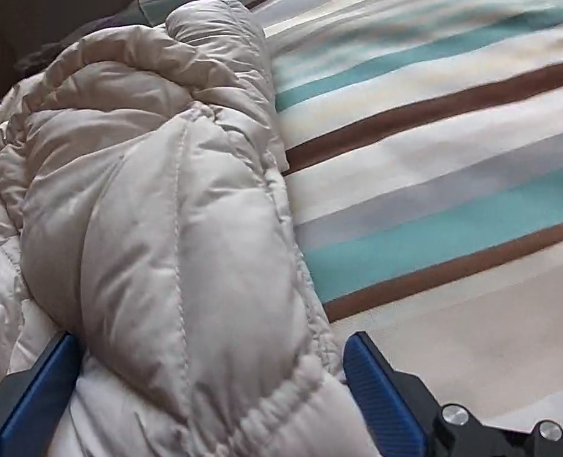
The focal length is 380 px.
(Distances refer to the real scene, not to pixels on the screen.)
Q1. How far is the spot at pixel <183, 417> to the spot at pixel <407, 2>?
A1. Straight line: 30.1 cm.

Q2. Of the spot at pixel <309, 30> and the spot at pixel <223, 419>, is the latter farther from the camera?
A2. no

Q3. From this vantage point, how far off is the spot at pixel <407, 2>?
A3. Its depth is about 24.5 cm.

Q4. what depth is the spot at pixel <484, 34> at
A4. It's about 20.1 cm away.

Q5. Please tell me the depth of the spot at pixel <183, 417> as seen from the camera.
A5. Approximately 7.7 cm.

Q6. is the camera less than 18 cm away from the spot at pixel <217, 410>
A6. yes

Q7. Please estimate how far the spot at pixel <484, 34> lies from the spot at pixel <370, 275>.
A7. It's about 18.9 cm.

